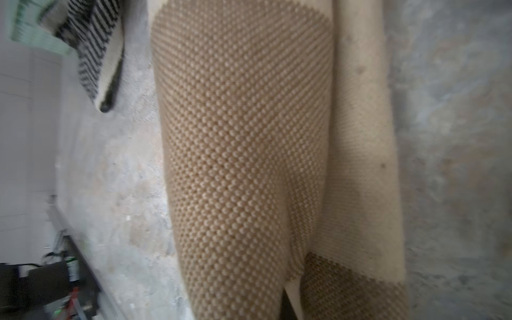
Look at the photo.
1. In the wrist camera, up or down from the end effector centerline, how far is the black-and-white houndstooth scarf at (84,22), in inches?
up 5.8 inches
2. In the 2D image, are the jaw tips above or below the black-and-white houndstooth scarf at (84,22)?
below
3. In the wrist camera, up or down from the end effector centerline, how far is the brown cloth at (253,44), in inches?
up 3.8 inches
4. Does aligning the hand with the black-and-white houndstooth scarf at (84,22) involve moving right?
no
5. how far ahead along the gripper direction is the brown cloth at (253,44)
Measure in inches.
0.6 inches
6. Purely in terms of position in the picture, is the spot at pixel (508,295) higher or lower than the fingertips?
lower
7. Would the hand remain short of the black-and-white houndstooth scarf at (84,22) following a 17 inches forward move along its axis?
no
